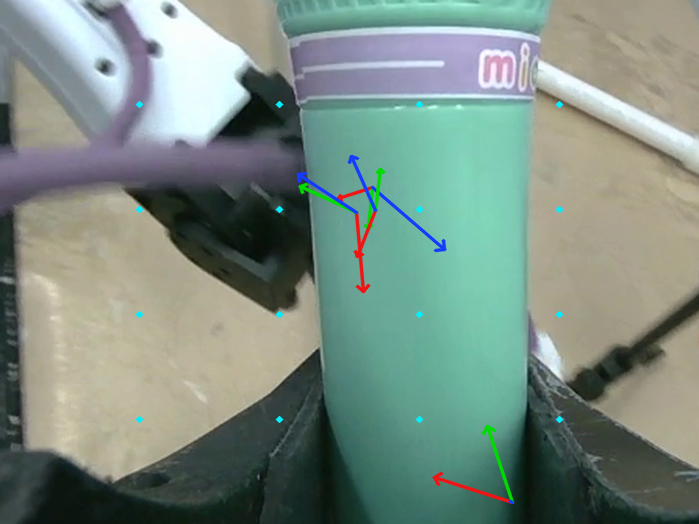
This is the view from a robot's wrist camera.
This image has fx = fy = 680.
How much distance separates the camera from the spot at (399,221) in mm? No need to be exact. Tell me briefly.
90 millimeters or so.
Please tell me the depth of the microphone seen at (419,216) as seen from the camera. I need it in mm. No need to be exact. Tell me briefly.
Looks like 90 millimeters.
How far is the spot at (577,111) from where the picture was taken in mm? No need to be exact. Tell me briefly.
Somewhere near 650 millimeters.
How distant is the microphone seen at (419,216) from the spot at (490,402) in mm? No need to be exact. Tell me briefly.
It comes to 30 millimeters.
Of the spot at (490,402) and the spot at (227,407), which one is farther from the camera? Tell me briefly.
The spot at (227,407).
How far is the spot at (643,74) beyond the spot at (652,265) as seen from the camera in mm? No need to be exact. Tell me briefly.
Close to 90 millimeters.
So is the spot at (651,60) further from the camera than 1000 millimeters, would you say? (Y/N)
N.
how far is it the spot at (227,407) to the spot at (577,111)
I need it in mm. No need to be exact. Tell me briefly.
Roughly 427 millimeters in a straight line.
